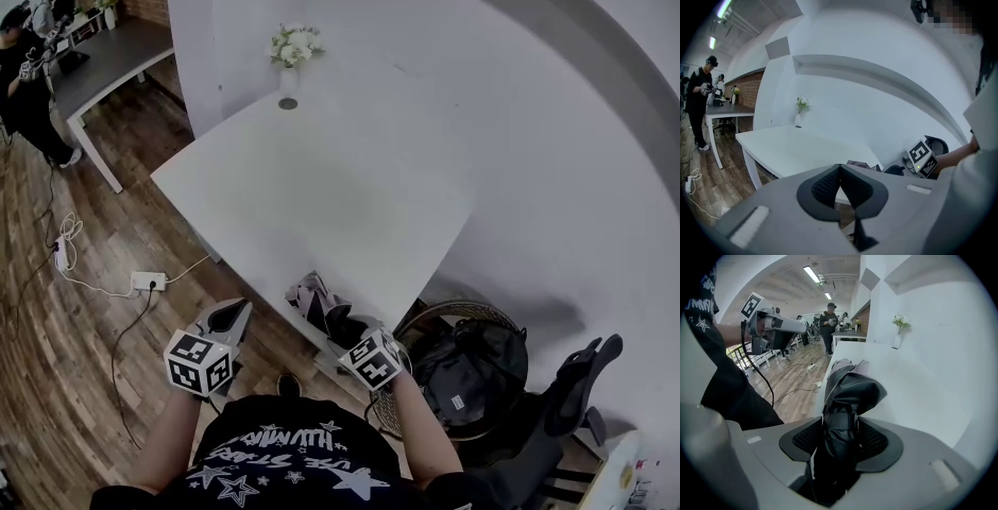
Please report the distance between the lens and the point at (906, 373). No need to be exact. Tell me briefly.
Close to 248mm.

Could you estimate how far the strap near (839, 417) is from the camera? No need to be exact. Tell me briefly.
About 88mm from the camera.

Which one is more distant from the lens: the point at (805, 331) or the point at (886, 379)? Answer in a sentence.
The point at (886, 379) is farther.

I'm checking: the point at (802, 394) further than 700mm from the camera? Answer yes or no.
yes

